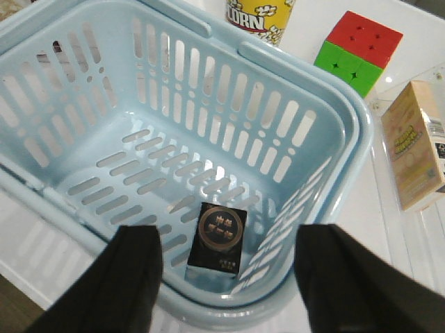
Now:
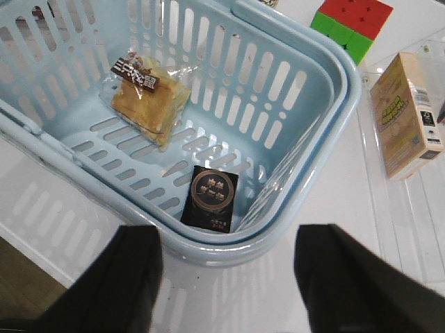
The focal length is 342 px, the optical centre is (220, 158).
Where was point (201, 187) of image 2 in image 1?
[208, 225]
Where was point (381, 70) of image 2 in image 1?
[392, 97]
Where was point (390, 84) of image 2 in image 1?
[402, 112]
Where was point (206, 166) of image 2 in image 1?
[214, 201]
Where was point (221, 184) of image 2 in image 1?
[229, 222]
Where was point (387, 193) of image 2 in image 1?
[403, 227]
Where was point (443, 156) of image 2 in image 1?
out of view
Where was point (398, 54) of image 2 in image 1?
[409, 82]
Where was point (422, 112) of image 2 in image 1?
[437, 144]
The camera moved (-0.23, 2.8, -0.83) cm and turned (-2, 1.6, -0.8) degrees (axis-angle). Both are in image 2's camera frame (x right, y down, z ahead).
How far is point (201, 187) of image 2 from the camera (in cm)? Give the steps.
Same point in image 1: (208, 225)
Lens distortion: small
With the camera's turn undone = (208, 225) rotated by (2, -1.6, 0.8) degrees = (198, 213)
Parallax in y = 213 − 187 = 26 px
Pixels from centre = 213 − 158 = 55 px
Depth = (focal length × move down − pixels from centre × move ahead) / parallax = (342 × 2.8 − 55 × (-0.83)) / 26 = (957.6 − (-45.65)) / 26 = 1003.25 / 26 = 38.6 cm
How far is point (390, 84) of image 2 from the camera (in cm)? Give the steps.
Same point in image 1: (402, 112)
Lens distortion: small
With the camera's turn undone = (402, 112) rotated by (2, -1.6, 0.8) degrees = (392, 103)
Parallax in y = 103 − 84 = 19 px
Pixels from centre = 103 − 158 = -55 px
Depth = (focal length × move down − pixels from centre × move ahead) / parallax = (342 × 2.8 − (-55) × (-0.83)) / 19 = (957.6 − 45.65) / 19 = 911.95 / 19 = 48.0 cm
